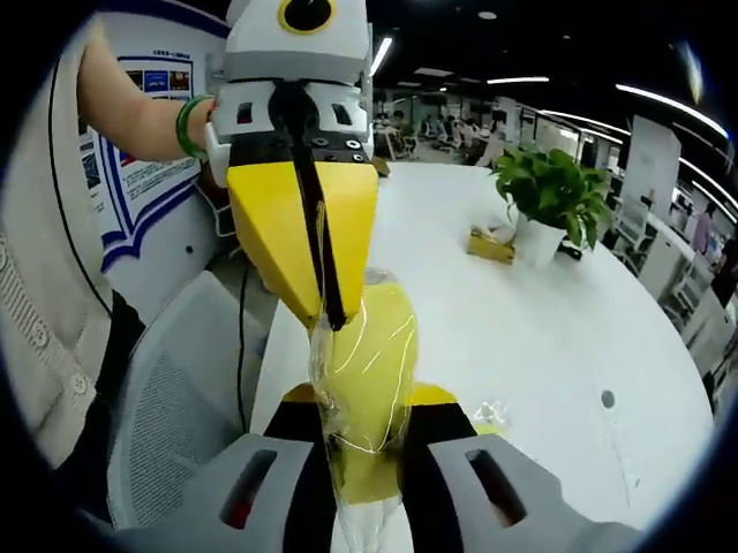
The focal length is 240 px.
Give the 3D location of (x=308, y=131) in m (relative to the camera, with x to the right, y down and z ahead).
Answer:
(-0.025, -0.056, 0.084)

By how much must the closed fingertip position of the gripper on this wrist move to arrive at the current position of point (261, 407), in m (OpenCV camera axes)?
(-0.171, 0.143, 0.164)

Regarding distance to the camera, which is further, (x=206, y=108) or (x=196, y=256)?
(x=196, y=256)

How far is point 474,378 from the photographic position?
12.86 inches

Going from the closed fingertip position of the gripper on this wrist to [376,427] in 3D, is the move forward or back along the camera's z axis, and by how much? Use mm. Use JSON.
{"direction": "back", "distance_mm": 56}

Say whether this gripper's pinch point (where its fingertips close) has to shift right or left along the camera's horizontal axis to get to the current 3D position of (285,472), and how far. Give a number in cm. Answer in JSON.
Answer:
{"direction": "left", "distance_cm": 3.3}

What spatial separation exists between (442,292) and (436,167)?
4.102 ft

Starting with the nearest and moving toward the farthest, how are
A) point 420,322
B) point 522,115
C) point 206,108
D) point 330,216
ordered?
point 330,216, point 206,108, point 420,322, point 522,115

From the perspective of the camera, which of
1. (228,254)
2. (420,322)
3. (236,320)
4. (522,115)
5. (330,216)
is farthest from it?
(522,115)

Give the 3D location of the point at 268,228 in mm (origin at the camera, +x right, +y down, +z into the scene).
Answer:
(-26, -11, 57)

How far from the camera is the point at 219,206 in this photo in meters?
1.61

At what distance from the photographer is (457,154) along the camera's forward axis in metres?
4.70

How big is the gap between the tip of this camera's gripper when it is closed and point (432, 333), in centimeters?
30.0

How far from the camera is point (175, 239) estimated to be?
1.40 meters

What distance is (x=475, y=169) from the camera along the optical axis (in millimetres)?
1515

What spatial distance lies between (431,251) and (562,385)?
1.468ft

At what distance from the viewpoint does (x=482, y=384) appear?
12.48 inches

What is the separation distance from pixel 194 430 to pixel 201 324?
0.508 ft

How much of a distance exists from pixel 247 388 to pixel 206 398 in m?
0.08

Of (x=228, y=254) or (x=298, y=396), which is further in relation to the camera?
(x=228, y=254)

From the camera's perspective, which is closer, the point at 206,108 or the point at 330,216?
the point at 330,216

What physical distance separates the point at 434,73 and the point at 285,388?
603.0 centimetres

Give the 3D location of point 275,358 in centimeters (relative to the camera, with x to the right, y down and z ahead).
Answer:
(-15.8, 14.4, 36.4)

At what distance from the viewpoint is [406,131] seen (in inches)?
194.38

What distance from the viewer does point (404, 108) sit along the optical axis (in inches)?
185.02

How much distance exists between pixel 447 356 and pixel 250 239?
372 mm

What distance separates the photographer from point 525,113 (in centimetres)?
369.5
